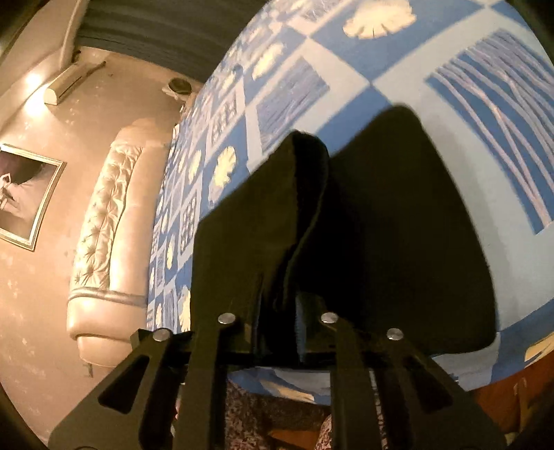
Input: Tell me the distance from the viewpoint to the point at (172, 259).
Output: Looks like 69.9 centimeters.
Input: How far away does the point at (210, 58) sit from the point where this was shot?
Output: Looks like 211.5 centimeters.
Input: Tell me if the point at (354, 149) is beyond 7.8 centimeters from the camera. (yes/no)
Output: Yes.
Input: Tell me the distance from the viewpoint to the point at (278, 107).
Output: Its depth is about 32.3 centimeters.
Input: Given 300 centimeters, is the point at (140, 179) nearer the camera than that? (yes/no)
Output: Yes.
